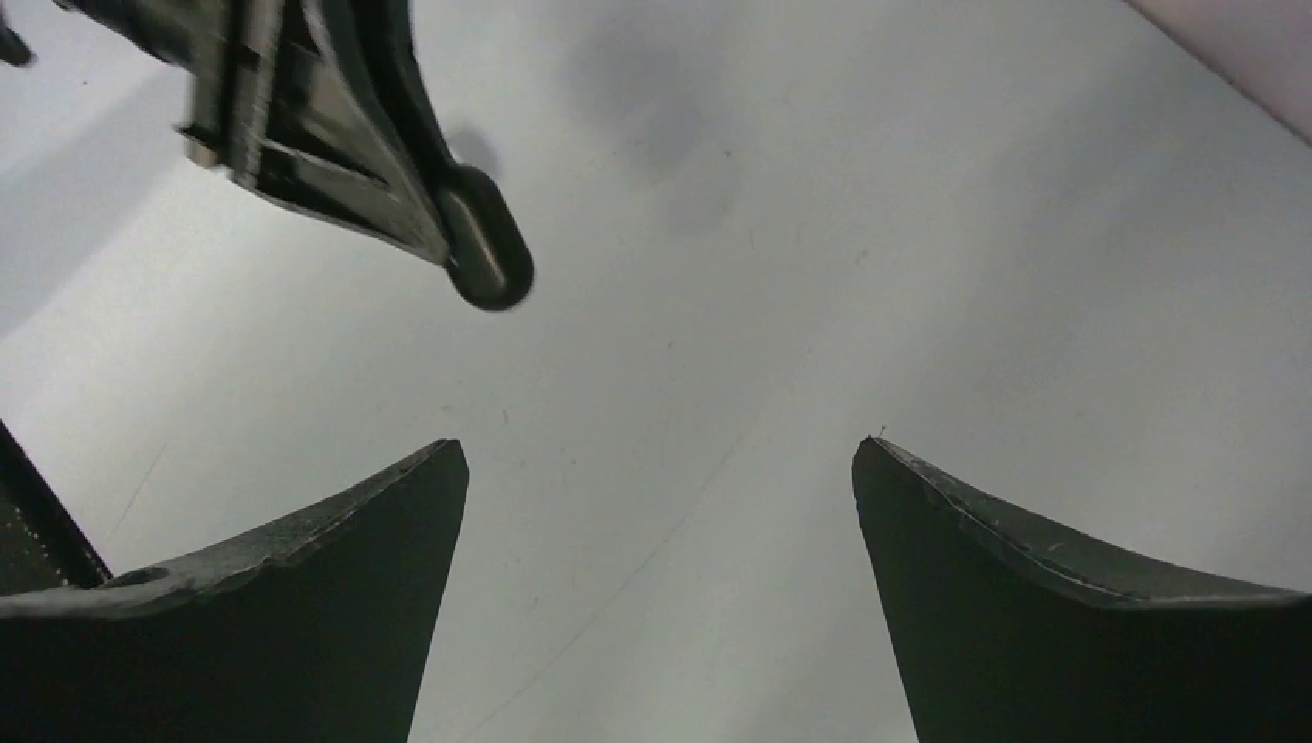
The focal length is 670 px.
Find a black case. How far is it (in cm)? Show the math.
Position in the image: (489, 257)
Edges: (447, 179), (511, 307)
Size in the image = sqrt((511 - 447)^2 + (307 - 179)^2) = 143 px
Real size: about 5.9 cm
Distance = focal length * real size / size in the image = 670 * 5.9 / 143 = 27.6 cm
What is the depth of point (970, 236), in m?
0.400
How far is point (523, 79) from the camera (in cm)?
43.6
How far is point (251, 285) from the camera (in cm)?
42.6
